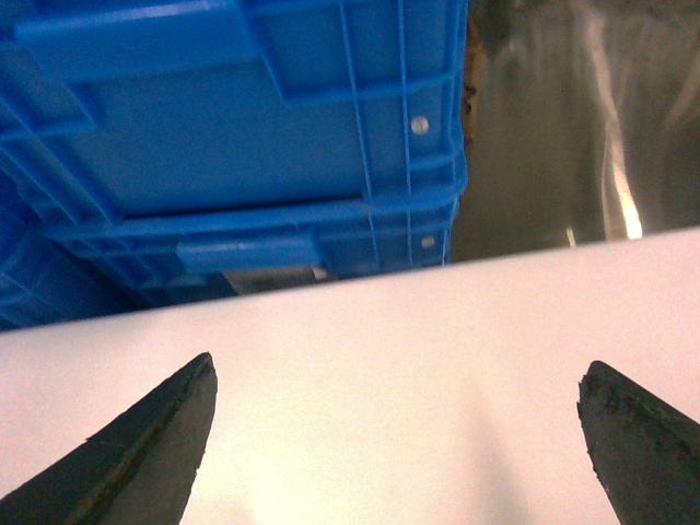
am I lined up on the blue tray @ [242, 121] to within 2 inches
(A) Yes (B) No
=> (B) No
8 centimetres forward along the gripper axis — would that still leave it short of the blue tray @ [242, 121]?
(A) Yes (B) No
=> (A) Yes
